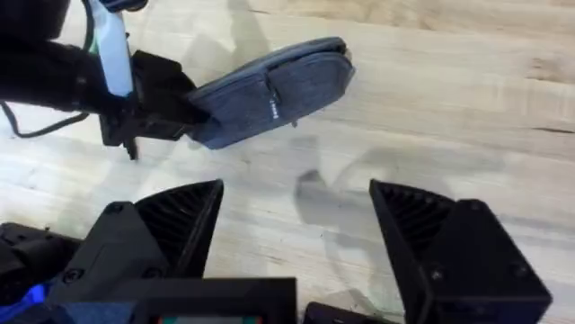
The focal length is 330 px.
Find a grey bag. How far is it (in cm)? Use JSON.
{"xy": [286, 85], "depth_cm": 37.5}
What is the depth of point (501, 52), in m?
0.405
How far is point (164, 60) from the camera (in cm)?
36.7
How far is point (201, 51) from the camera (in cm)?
47.3
